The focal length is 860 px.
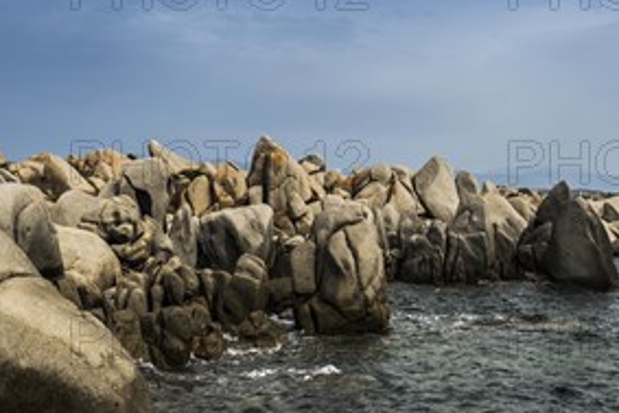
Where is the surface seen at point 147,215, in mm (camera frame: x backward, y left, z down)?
(-47847, 9054, 506)

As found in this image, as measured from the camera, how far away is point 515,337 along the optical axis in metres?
34.9

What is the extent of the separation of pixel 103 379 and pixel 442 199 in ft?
161

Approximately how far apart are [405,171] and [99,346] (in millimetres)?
52781

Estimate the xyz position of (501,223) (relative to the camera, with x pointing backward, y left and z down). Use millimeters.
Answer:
(-57105, -12660, 1180)

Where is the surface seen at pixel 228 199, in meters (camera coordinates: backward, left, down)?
(-56.14, 5.30, -0.41)

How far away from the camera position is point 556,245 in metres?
53.4

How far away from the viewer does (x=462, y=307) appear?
43217 mm

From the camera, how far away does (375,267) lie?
35114 mm

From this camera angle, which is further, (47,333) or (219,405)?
(219,405)

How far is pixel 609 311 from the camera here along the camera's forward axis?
140 feet

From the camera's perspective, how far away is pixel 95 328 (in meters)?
19.8

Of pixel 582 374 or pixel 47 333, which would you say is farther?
pixel 582 374

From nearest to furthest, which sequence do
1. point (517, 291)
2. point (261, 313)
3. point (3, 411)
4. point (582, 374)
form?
point (3, 411)
point (582, 374)
point (261, 313)
point (517, 291)

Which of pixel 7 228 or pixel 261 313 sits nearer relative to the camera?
pixel 7 228

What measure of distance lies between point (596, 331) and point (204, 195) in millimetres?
27585

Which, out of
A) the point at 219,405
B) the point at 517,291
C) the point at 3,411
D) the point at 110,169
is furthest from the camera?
the point at 110,169

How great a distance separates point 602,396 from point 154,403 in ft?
42.3

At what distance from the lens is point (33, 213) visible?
27.5 metres

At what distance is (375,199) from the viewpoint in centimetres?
6419

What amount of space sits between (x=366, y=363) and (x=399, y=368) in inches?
48.0

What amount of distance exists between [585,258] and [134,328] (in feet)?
107

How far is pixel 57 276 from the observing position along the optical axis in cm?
2846
